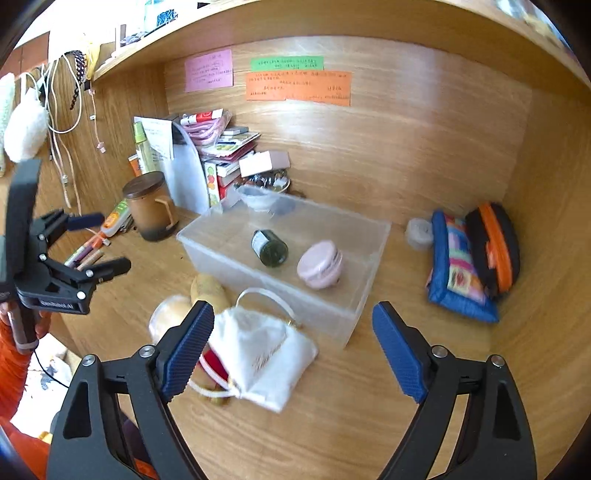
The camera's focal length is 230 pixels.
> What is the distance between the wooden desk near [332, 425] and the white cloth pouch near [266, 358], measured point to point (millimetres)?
approx. 106 millimetres
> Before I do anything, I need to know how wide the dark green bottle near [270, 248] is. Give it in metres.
approx. 0.041 metres
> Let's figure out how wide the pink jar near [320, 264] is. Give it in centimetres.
approx. 5.8 centimetres
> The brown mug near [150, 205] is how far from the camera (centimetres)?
approx. 34.1 centimetres
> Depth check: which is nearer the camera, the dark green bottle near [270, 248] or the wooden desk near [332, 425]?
the wooden desk
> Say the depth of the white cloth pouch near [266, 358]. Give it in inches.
approx. 7.5 inches
